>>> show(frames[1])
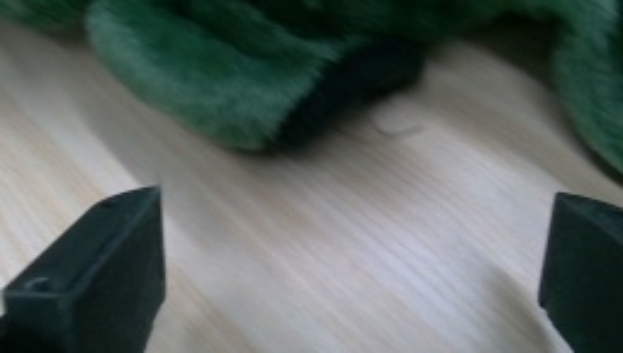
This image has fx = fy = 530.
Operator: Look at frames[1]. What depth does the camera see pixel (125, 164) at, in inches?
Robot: 5.1 inches
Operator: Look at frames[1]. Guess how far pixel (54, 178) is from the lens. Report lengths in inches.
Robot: 5.1 inches
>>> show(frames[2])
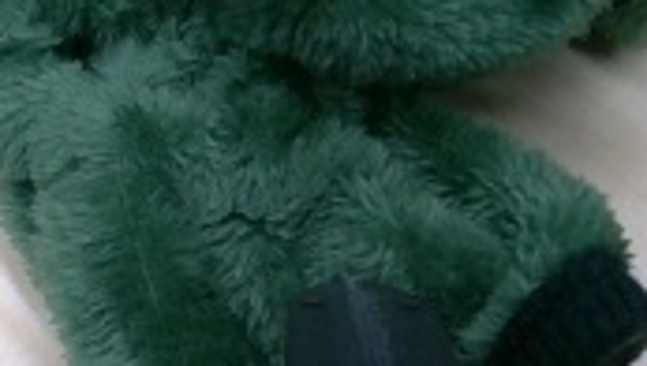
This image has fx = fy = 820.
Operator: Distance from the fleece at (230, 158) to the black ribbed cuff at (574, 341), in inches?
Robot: 1.9 inches
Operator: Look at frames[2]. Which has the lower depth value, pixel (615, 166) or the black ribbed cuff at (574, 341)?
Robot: the black ribbed cuff at (574, 341)
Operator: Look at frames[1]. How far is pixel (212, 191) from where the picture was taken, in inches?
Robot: 4.9 inches
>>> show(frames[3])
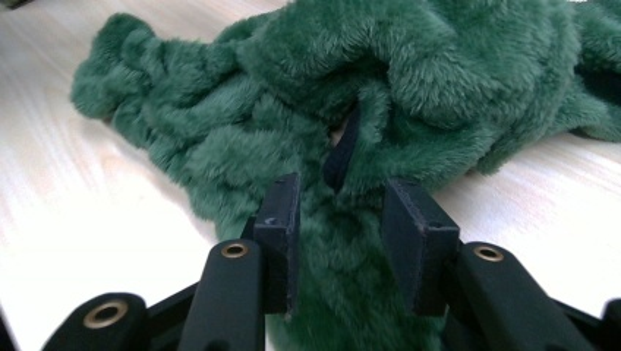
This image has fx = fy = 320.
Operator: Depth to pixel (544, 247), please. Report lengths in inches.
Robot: 5.0 inches
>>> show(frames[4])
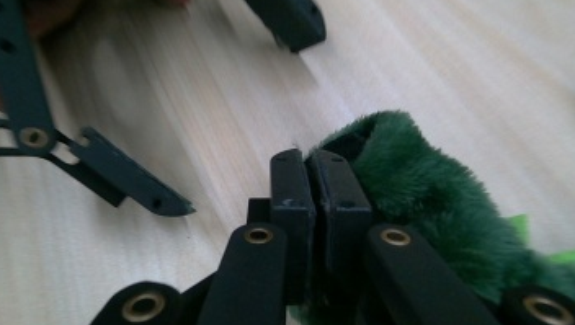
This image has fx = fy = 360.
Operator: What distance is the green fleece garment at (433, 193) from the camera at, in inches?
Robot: 3.1 inches
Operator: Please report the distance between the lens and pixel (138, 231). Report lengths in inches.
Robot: 5.0 inches
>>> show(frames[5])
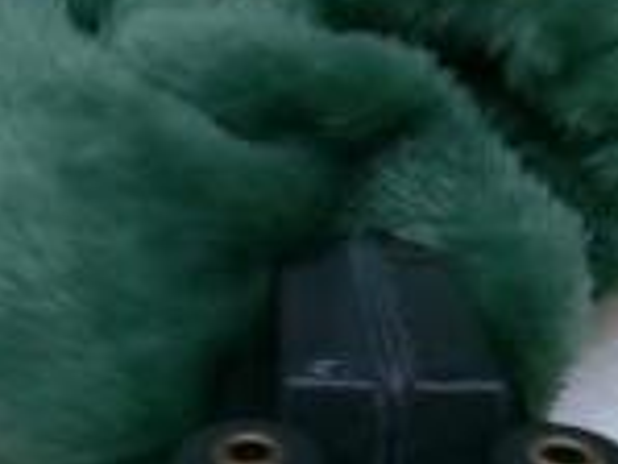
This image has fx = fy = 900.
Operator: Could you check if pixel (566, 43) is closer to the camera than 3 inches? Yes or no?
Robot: no
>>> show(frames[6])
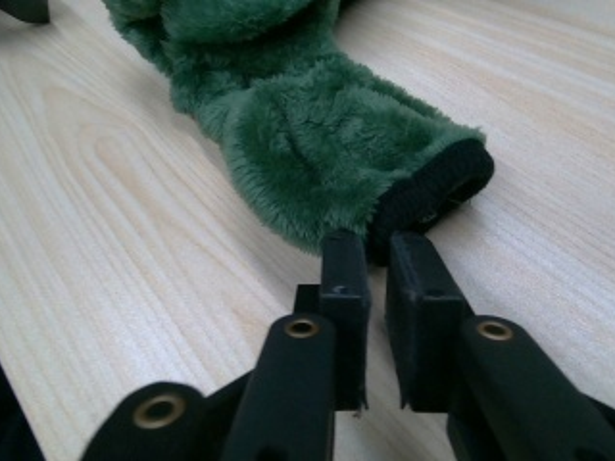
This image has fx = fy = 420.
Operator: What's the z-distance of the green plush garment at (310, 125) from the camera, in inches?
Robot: 4.7 inches
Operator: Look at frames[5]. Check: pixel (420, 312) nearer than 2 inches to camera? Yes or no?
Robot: no
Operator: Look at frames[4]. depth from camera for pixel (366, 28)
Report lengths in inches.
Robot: 6.2 inches
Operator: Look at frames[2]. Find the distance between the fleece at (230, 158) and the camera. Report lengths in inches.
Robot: 4.1 inches
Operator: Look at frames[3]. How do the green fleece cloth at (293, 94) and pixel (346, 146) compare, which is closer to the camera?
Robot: pixel (346, 146)
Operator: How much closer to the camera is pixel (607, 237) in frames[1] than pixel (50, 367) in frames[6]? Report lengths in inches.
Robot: 2.6 inches
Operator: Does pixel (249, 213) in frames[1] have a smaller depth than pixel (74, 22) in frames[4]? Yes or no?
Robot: yes
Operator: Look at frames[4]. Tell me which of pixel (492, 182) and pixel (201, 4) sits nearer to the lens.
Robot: pixel (492, 182)
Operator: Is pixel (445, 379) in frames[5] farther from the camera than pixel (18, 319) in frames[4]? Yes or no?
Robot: no
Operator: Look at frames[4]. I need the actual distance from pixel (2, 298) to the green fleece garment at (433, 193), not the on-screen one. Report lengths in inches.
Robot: 5.6 inches
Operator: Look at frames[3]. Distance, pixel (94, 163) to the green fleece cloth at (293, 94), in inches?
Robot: 4.6 inches
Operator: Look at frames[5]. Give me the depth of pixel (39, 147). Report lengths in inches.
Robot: 3.0 inches
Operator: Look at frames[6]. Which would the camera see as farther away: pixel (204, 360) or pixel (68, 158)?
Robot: pixel (68, 158)
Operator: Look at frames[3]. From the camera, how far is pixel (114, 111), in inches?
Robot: 6.5 inches
